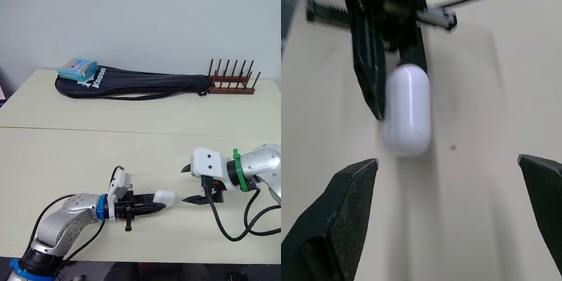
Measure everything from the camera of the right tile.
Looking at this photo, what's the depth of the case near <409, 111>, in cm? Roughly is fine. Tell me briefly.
Looking through the camera, the case near <409, 111> is about 13 centimetres away.

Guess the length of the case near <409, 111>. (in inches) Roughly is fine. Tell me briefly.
Along its longest axis, the case near <409, 111> measures 2 inches.

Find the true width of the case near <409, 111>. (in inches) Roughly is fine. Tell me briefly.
The true width of the case near <409, 111> is 1 inch.

